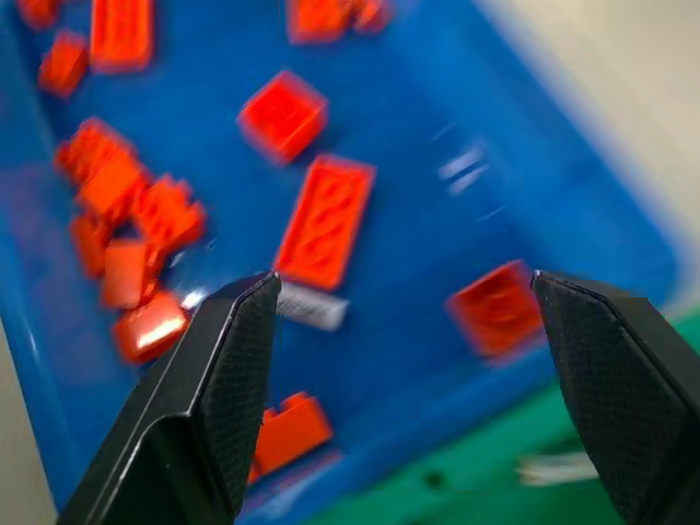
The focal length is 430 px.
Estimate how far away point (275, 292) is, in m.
0.096
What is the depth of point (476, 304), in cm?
19.2
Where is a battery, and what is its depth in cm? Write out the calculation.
Pixel: (312, 307)
Edge pixels: (305, 324), (316, 290)
Apparent size = sqrt((316 - 305)^2 + (324 - 290)^2) = 36 px
True size ≈ 1.6 cm
Distance from the camera = focal length * true size / apparent size = 430 * 1.6 / 36 = 19.1 cm
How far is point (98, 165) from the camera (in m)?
0.217
